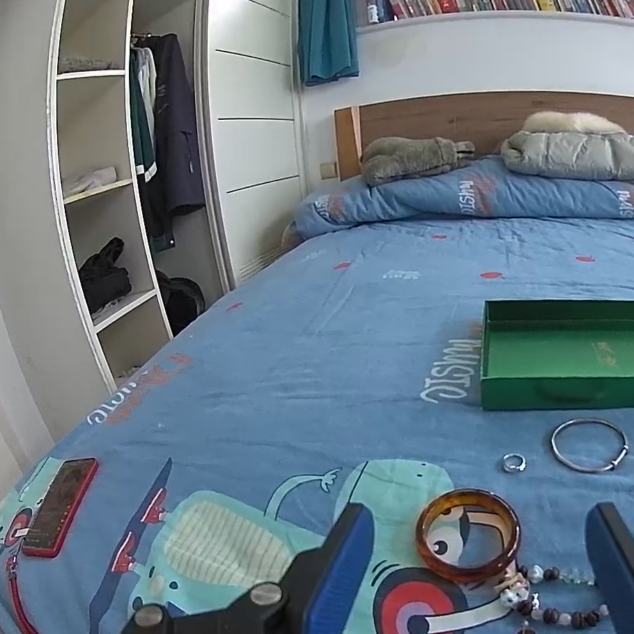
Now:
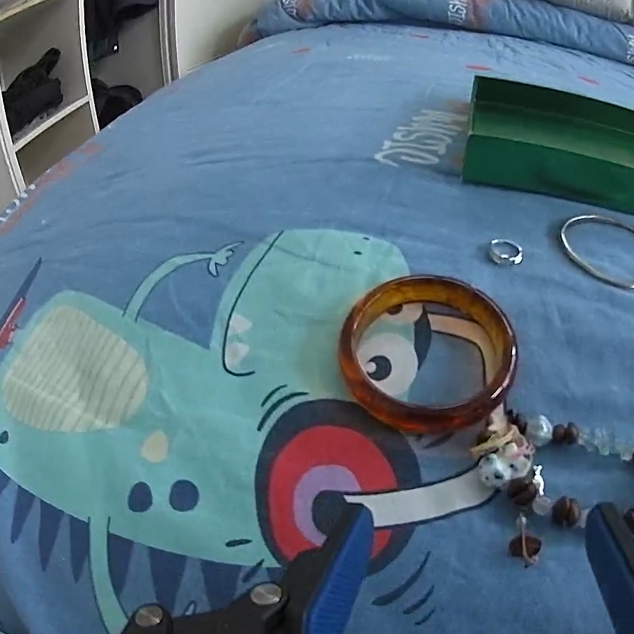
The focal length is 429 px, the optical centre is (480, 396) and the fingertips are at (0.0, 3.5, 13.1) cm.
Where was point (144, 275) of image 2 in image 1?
[274, 488]
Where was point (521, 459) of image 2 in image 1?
[522, 590]
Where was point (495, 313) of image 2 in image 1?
[507, 509]
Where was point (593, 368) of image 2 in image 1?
[571, 533]
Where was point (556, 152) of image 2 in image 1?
[547, 379]
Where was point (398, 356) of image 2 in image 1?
[451, 540]
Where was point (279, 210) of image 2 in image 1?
[361, 445]
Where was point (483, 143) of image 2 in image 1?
[494, 383]
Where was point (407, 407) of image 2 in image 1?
[458, 568]
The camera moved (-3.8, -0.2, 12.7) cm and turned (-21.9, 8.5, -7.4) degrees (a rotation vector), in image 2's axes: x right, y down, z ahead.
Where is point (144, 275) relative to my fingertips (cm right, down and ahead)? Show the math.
Match in image 1: (274, 488)
Lens distortion: too large to triangulate
Depth by eye: about 18.6 cm
Right of the camera: about -19.7 cm
Down from the camera: about -7.1 cm
From the fingertips = (right, down, depth) - fingertips = (-19.7, -7.1, 18.6) - (0.0, 3.5, 13.1) = (-19.7, -10.6, 5.5) cm
Between the fingers? no
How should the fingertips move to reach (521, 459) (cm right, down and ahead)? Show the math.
Match in image 1: (522, 590)
Lens distortion: significant, but it mostly cancels in the depth
Without the rotation = (522, 590) rotated by (21.9, -8.5, 7.4) degrees = (444, 414)
Disparity in x = 444 - 521 = -77 px
Pixels from centre = 444 - 480 = -36 px
Depth = (focal length * move right - pixels from centre * move ahead) / disparity = (429 * (-3.8) - (-36) * 12.7) / (-77) = (-1630.2 - (-457.2)) / (-77) = -1173 / (-77) = 15.2 cm
Right of the camera = (x - centre x) * depth / focal length = (521 - 480) * 15.2 / 429 = 1.5 cm
Down from the camera = (y - centre y) * depth / focal length = (459 - 396) * 15.2 / 429 = 2.2 cm
From the fingertips = (right, down, depth) - fingertips = (1.5, 2.2, 15.2) - (0.0, 3.5, 13.1) = (1.5, -1.3, 2.1) cm
Between the fingers? no
